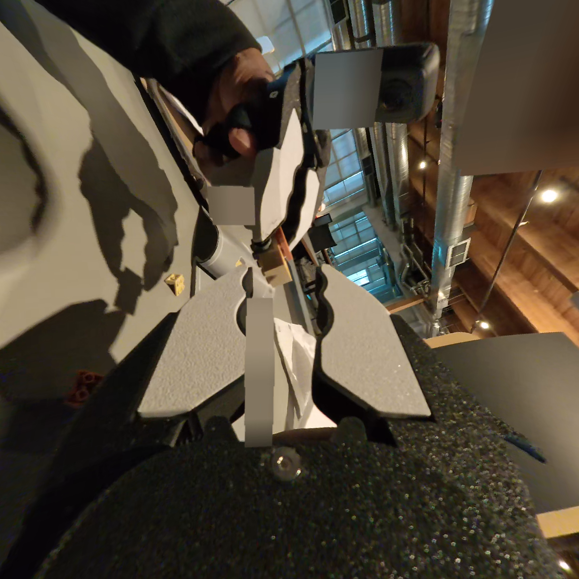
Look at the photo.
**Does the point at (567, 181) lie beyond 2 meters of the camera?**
Yes.

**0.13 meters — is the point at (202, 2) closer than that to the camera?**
No.

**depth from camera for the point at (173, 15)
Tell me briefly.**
In this image, the depth of the point at (173, 15) is roughly 0.187 meters.

